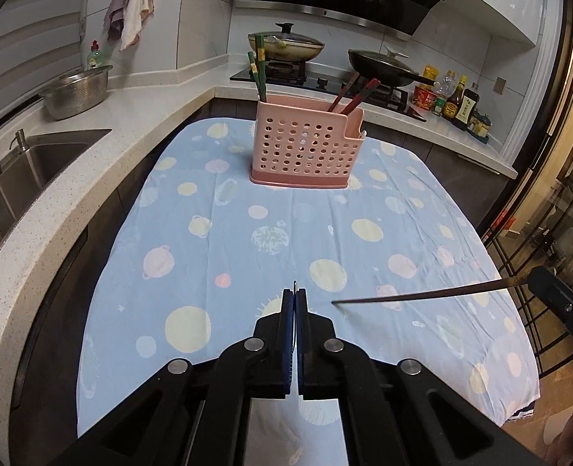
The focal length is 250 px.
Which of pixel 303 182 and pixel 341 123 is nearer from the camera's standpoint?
pixel 341 123

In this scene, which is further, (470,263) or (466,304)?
(470,263)

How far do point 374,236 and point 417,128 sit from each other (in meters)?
0.587

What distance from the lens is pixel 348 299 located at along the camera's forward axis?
288mm

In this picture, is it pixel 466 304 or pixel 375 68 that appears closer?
pixel 466 304

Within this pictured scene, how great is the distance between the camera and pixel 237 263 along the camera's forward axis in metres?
0.299

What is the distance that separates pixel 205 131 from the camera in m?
0.523

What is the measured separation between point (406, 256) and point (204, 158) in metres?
0.403

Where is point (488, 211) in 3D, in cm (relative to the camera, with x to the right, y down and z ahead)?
(101.6, -10.9, 93.2)

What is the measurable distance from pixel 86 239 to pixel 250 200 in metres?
0.266

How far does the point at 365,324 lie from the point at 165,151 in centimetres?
48.5

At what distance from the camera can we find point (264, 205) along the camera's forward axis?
383 millimetres

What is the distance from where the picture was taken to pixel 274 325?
9.5 centimetres

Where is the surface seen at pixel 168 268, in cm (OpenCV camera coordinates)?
(-14.3, 4.3, 27.5)

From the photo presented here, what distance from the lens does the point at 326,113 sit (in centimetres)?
33.3

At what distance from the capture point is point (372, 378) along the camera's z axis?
0.061 meters

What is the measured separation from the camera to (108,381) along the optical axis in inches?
6.59
